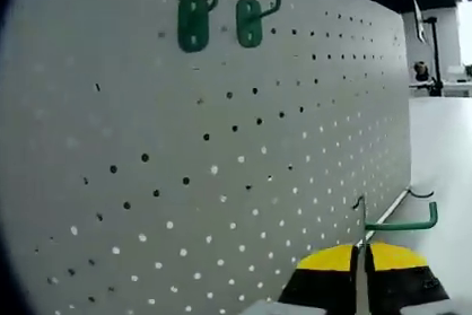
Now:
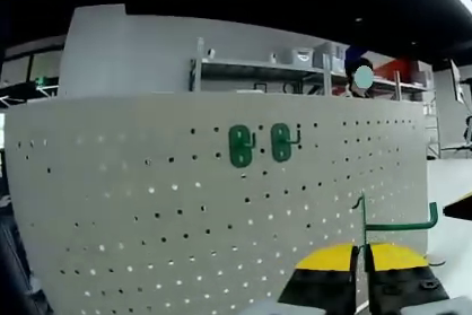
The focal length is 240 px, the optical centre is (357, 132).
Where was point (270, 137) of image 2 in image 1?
[235, 13]
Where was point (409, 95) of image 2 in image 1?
hidden
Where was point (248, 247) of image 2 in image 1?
[206, 178]
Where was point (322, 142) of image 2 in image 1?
[300, 29]
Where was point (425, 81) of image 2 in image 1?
hidden
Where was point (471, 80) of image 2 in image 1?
[433, 20]
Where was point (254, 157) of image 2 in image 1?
[212, 37]
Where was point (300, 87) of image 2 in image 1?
hidden
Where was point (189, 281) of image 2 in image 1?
[129, 245]
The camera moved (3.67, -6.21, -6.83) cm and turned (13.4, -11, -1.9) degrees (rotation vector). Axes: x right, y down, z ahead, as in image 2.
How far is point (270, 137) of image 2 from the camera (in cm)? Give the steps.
In image 1: (235, 13)
Lens distortion: too large to triangulate
Depth by eye: about 25.9 cm
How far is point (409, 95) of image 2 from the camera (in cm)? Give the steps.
In image 1: hidden, so can't triangulate
Depth by eye: about 458.2 cm
